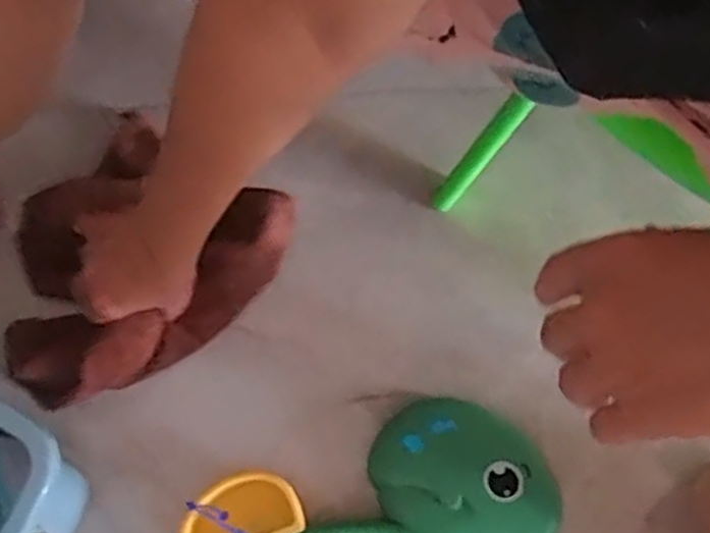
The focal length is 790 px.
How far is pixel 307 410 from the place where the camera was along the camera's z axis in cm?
61.4

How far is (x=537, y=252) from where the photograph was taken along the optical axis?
2.227ft

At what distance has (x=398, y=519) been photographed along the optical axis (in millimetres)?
561

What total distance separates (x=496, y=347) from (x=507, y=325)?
2.2 cm

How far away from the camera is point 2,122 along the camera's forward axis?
52.4 centimetres

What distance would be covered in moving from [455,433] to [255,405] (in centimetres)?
15.7

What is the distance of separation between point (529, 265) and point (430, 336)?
10.5 cm

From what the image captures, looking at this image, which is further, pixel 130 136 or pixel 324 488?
pixel 130 136

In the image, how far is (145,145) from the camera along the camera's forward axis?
2.219 feet

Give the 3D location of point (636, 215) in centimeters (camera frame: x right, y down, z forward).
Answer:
(23.6, -4.3, 67.6)

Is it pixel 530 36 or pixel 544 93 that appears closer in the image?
pixel 530 36

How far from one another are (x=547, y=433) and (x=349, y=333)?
0.564ft

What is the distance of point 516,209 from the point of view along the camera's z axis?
27.03 inches

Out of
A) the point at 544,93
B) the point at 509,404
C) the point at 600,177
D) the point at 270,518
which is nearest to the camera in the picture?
the point at 544,93

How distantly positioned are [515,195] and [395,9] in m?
0.39

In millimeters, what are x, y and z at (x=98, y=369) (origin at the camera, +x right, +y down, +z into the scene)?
(-186, 75, 560)

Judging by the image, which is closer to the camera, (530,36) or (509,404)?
(530,36)

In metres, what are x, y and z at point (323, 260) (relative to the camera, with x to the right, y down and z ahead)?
(-0.027, -0.005, 0.667)

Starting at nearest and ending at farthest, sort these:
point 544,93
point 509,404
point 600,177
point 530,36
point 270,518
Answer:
point 530,36 < point 544,93 < point 270,518 < point 509,404 < point 600,177

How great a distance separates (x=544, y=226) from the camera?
2.239 feet

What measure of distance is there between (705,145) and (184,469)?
0.43 m

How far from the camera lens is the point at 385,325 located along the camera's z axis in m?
0.66

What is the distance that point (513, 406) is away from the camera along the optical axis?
0.61 m
